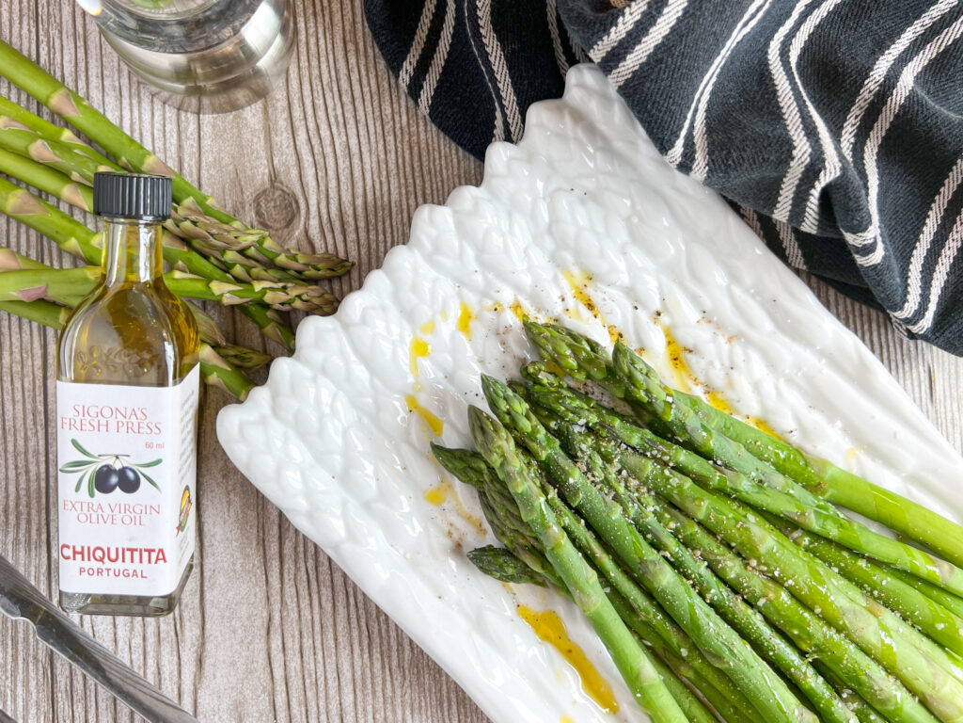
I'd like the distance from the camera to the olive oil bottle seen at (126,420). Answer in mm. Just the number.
254
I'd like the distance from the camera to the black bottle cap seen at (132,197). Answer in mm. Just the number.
247
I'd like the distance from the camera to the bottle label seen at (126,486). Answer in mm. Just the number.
258
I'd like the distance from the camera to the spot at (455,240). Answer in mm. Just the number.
283
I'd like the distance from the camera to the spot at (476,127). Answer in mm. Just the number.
302
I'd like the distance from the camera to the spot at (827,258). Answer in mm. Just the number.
294
